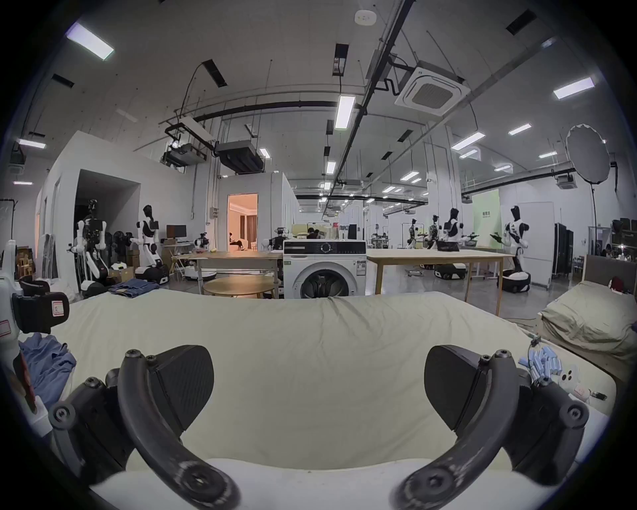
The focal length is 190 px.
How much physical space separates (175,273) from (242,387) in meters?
4.780

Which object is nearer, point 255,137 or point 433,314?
point 433,314

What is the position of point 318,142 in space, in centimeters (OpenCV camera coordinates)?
(0.8, -496.4, 742.3)

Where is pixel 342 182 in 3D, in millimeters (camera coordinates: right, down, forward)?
(1037, -3189, 7816)

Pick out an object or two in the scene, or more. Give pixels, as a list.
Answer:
- blue shirt (47, 362)

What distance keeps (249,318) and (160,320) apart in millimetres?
360

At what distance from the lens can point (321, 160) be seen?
8.198m

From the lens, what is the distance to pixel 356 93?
3.241 m

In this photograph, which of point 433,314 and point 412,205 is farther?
point 412,205

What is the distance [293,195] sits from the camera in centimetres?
809.3

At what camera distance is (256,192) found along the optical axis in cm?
600.1

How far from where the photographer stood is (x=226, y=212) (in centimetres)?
601.4

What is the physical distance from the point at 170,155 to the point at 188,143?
734 millimetres

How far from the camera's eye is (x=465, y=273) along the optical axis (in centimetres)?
328.4

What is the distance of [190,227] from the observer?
17.046ft

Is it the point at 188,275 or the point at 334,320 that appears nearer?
the point at 334,320

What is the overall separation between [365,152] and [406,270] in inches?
251.35

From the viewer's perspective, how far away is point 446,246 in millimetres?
1775
